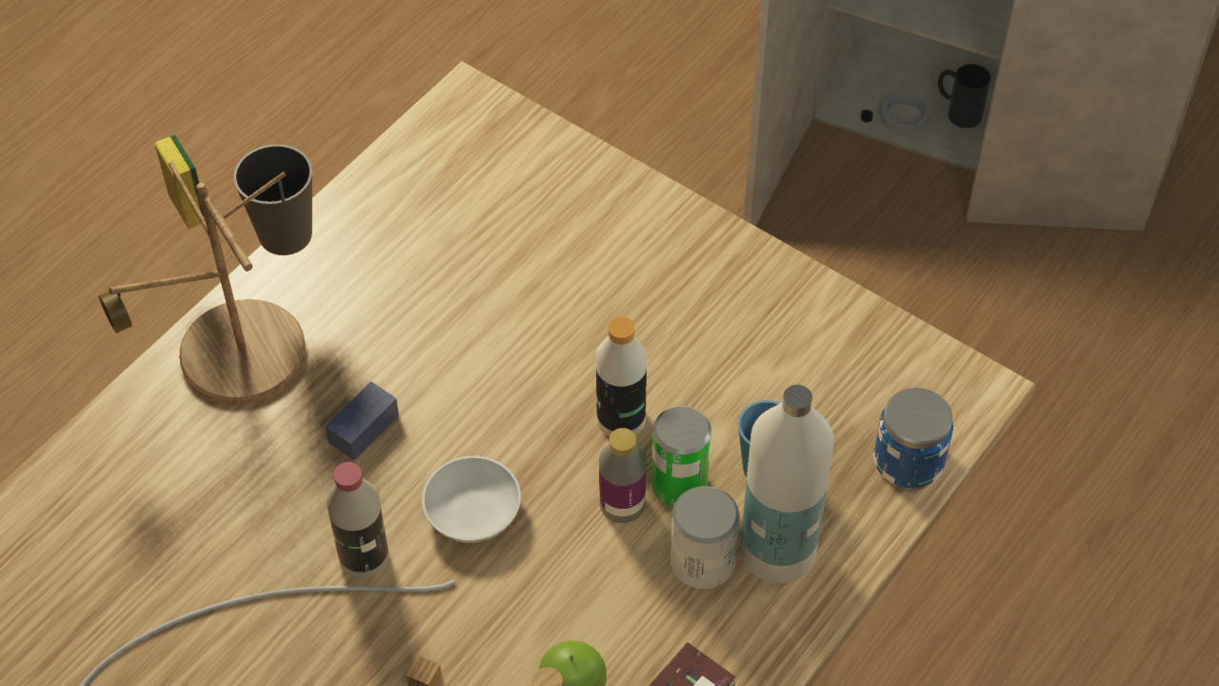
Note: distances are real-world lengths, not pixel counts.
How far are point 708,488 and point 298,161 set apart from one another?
620 millimetres

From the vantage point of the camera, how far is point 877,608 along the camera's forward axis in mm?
3360

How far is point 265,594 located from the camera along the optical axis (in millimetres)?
2303

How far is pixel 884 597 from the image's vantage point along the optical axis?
11.062 feet

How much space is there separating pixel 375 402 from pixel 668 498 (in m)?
0.368

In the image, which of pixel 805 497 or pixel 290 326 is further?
pixel 290 326

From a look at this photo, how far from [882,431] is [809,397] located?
0.281 meters

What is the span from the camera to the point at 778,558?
2.272m

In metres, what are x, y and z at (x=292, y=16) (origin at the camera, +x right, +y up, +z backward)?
(-0.649, 0.668, -4.169)

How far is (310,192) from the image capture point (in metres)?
2.381

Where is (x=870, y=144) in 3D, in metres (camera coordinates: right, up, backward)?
(0.509, 0.386, -3.961)

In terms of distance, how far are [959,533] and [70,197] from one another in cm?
178.3

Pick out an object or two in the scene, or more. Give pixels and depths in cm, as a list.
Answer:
- can (704, 537): 222.5 cm

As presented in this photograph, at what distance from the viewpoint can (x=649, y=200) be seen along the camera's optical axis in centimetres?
265.1

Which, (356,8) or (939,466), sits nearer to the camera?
(939,466)

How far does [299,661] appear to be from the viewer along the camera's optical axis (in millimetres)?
2260

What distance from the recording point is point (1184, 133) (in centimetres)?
397.5

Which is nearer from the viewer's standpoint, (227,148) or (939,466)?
(939,466)
